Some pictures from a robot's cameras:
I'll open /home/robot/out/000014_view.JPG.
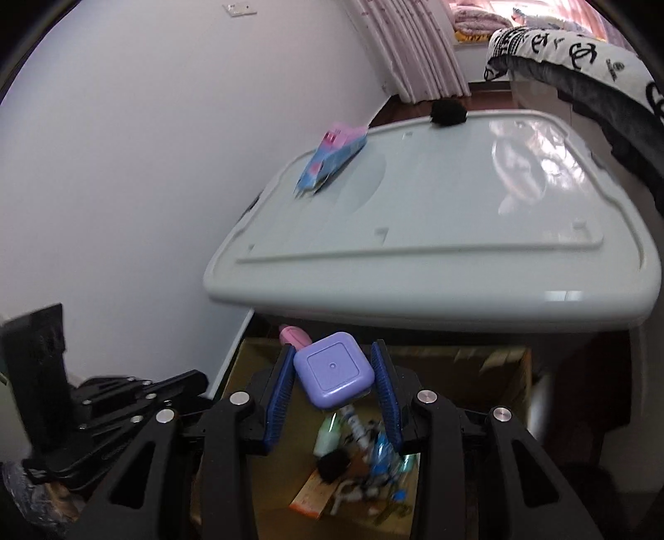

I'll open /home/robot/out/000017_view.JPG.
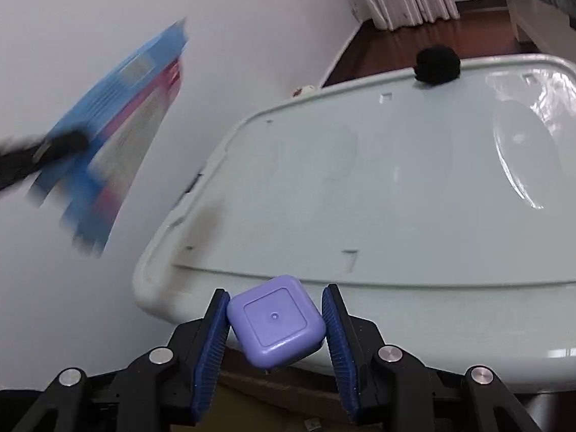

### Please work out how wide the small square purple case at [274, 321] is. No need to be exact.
Approximately 3 cm.

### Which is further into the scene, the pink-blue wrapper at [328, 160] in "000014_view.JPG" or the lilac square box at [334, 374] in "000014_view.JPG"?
The pink-blue wrapper.

